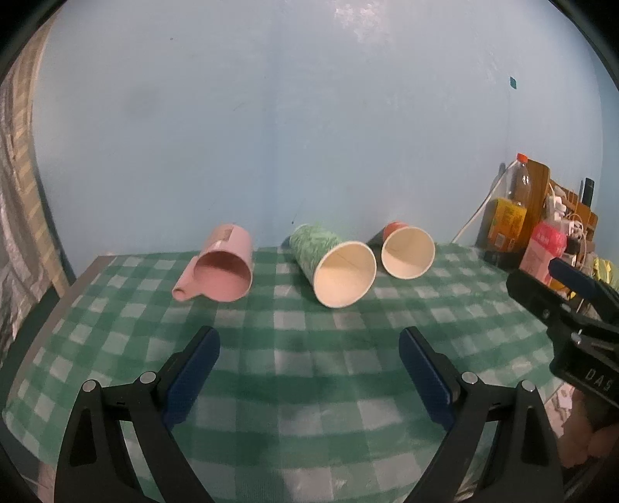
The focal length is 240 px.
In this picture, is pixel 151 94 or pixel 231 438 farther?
pixel 151 94

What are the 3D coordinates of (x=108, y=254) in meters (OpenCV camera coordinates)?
(-0.403, -0.014, 0.356)

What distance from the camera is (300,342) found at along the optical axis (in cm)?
23.8

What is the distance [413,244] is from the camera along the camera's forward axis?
370 millimetres

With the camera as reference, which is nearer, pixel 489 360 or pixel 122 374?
pixel 122 374

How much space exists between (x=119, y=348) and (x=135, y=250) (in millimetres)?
248

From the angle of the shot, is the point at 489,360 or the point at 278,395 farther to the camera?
the point at 489,360

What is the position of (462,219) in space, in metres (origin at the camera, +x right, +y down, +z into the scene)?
(0.358, -0.097, 0.462)

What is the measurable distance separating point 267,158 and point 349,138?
0.447ft

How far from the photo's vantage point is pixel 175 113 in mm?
273

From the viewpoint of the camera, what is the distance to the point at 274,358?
0.710 ft

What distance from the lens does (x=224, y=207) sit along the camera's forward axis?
368 mm

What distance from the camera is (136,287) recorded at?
282mm

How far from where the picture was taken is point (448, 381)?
0.212 feet

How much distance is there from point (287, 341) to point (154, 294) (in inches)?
7.83

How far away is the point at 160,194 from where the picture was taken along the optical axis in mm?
333

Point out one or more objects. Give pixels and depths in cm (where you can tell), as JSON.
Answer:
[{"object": "green checked tablecloth", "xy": [310, 368], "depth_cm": 21.0}, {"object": "pink mug", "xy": [224, 263], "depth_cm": 33.9}, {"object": "red paper cup", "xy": [406, 250], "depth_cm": 39.8}, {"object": "green paper cup", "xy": [333, 263]}]

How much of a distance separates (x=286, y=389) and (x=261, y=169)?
12.14 inches
